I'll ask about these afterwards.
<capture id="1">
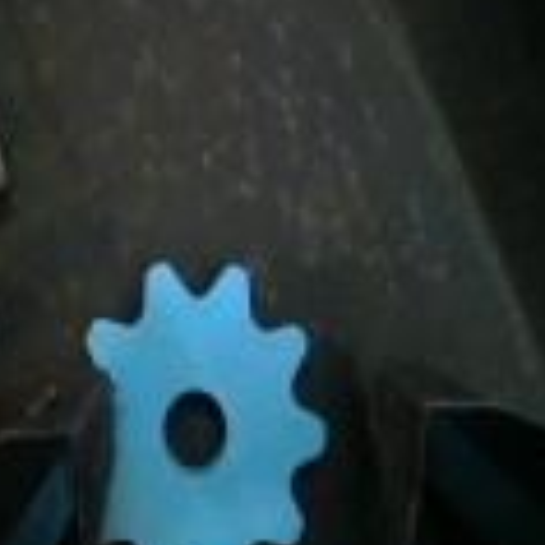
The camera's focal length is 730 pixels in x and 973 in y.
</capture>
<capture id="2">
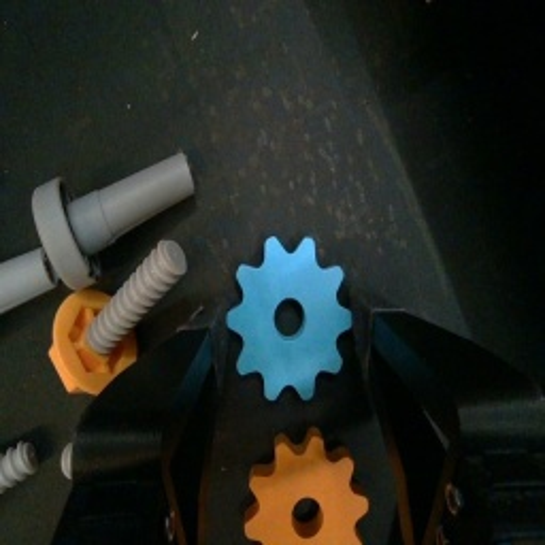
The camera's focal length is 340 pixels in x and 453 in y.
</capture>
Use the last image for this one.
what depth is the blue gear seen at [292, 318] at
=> Approximately 14.2 cm
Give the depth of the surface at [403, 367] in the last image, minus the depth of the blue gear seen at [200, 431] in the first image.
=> -5.1 cm
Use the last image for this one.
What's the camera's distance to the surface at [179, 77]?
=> Approximately 14.1 cm
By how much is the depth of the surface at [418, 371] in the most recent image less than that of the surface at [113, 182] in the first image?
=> 6.0 cm
